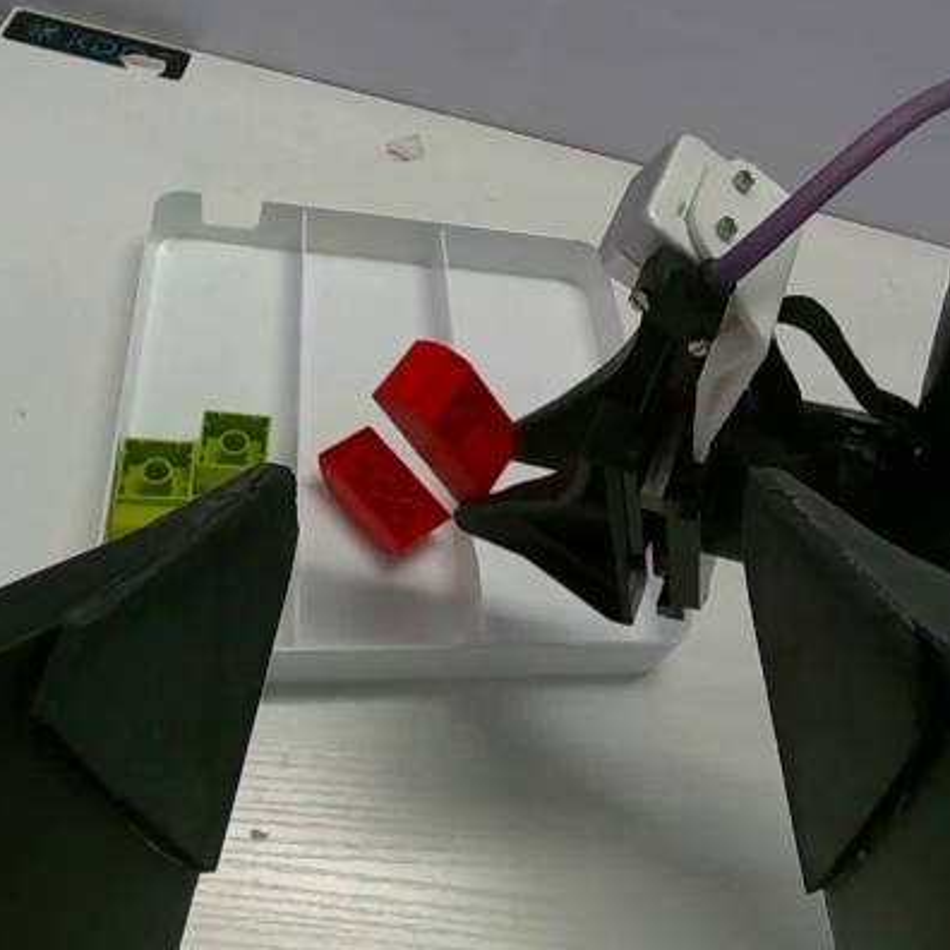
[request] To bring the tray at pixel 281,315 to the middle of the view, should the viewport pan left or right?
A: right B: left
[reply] B: left
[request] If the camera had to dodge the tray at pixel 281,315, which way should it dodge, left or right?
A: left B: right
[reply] B: right
